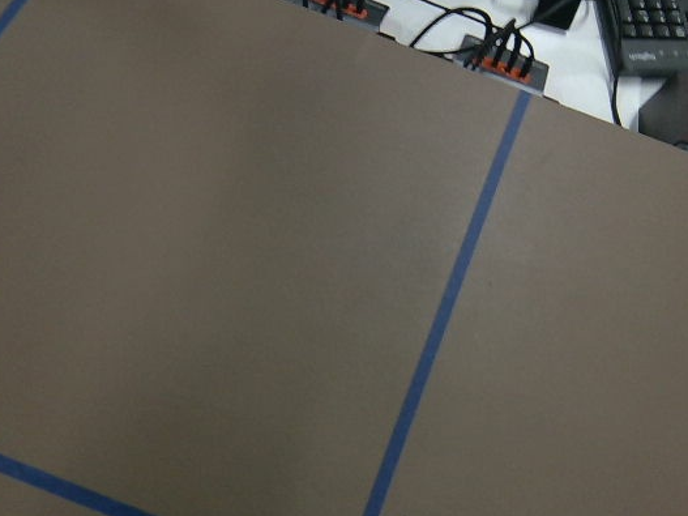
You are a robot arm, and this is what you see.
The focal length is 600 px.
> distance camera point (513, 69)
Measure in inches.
The depth is 23.4 in.
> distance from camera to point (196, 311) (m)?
The camera is 0.415 m from point (196, 311).
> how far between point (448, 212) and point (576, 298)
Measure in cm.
My estimate is 11.5 cm.
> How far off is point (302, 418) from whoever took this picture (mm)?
Close to 396 mm.
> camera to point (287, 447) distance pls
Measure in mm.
I'd estimate 389 mm.
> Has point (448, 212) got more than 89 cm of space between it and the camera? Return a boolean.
False
